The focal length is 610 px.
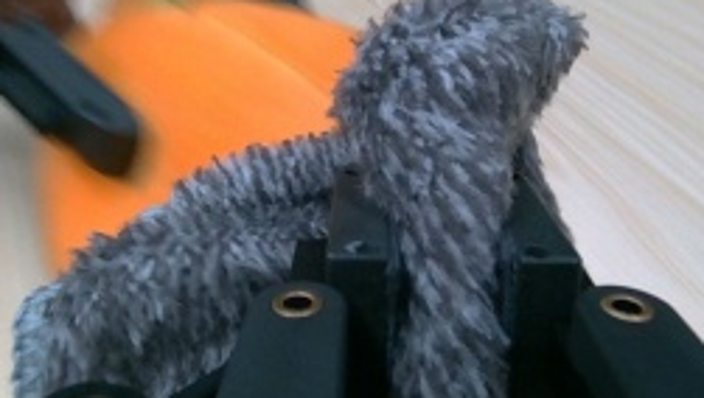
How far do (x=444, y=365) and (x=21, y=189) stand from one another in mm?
259

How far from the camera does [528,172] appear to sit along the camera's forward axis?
0.093 meters

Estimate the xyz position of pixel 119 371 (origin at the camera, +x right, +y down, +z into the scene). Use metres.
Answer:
(-0.034, 0.025, 0.090)

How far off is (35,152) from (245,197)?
0.772 ft

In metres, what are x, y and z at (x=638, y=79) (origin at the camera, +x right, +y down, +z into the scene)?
(0.134, -0.056, 0.279)

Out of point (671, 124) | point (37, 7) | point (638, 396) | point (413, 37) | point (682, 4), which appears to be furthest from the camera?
point (682, 4)

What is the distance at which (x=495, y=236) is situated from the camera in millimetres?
79

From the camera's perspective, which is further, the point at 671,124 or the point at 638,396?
the point at 671,124

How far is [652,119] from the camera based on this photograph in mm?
260

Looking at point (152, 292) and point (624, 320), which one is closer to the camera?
point (624, 320)

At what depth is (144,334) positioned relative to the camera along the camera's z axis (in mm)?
90

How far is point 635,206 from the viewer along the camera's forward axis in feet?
0.751

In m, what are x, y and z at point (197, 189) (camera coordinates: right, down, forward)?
(-0.027, -0.002, 0.106)

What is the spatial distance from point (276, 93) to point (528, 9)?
62 mm

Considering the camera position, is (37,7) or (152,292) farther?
(37,7)

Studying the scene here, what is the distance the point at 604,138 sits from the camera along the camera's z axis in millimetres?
255

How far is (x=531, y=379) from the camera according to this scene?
0.077m

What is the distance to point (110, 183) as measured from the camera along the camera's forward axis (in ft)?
0.422

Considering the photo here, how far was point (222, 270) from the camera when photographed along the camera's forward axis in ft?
0.296

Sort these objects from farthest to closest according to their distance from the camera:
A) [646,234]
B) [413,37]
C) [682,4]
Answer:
[682,4]
[646,234]
[413,37]

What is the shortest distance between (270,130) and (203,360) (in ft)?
0.179

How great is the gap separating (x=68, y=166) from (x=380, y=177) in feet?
0.292

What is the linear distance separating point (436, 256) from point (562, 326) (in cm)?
1.7
